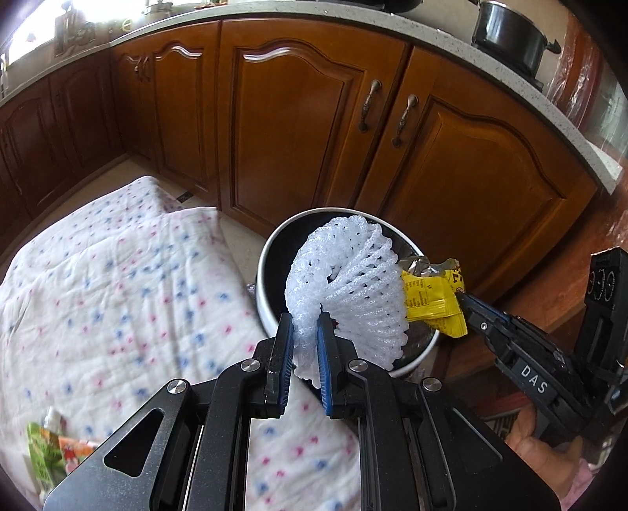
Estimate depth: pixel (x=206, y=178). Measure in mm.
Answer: Approximately 788 mm.
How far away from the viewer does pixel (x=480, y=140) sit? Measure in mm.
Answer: Approximately 296 mm.
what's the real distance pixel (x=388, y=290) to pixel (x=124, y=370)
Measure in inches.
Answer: Approximately 8.7 in.
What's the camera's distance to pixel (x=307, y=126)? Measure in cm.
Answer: Approximately 46.7 cm.
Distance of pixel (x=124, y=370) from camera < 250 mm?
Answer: Yes.
